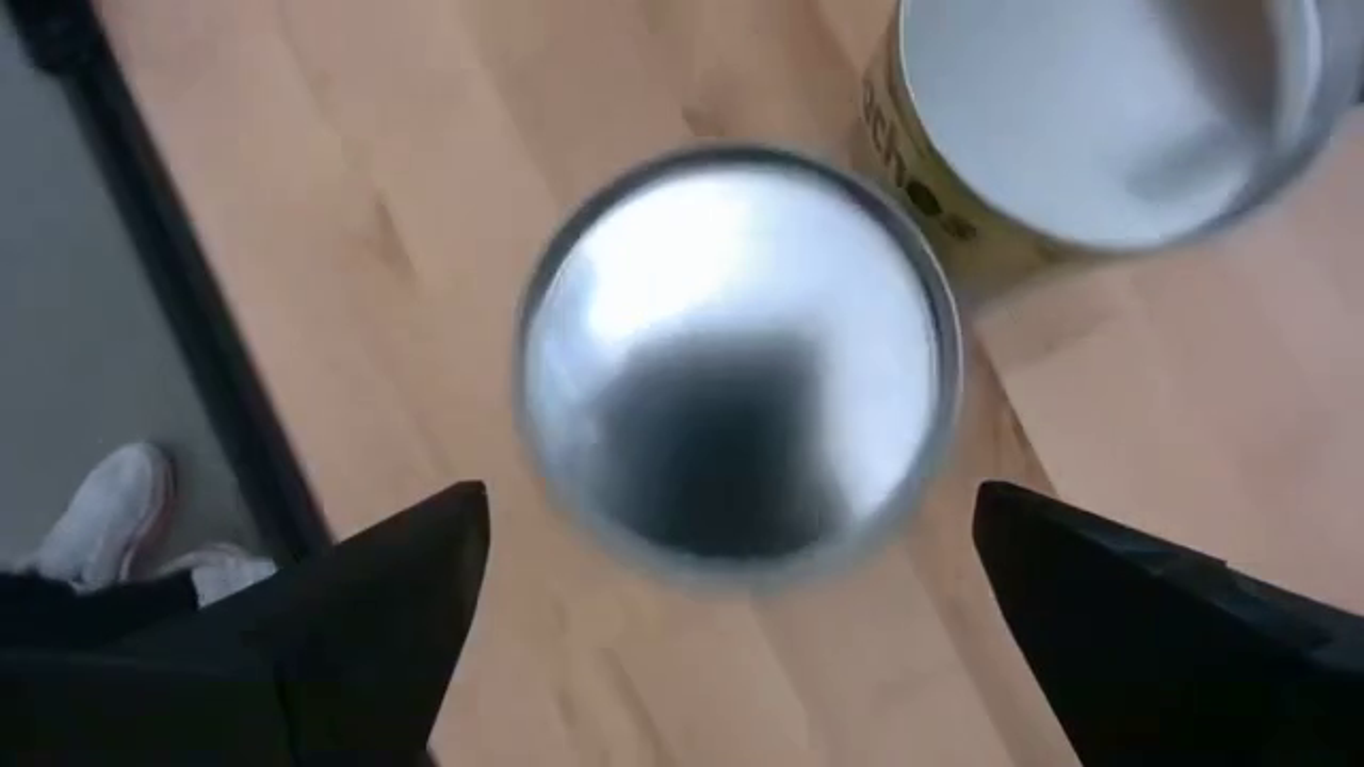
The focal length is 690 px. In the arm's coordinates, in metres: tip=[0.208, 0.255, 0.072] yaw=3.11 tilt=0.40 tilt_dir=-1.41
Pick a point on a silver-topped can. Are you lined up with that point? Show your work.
Silver-topped can: at (736, 352)
Going straight down, the gripper lands at: (743, 507)
Gap right in the picture ≈ -0.001 m
Gap up in the picture ≈ 0.024 m
Picture right, in the arm's axes = (cos(yaw), sin(yaw)) = (cos(3.11), sin(3.11)) = (-1.000, 0.032)
Picture up, in the arm's axes = (-sin(yaw), cos(yaw)) = (-0.032, -1.000)
Move = gap right · picture right + gap up · picture up = -0.001 · (-1.000, 0.032) + 0.024 · (-0.032, -1.000) = (0.000, -0.024) m
Goal = tip + move = (0.208, 0.255) + (0.000, -0.024) = (0.208, 0.231) m
Length of the move = √(0.000² + (-0.024)²) = 0.024 m
Lined up (within 0.02 m)? 0.024 ≥ 0.02, so no
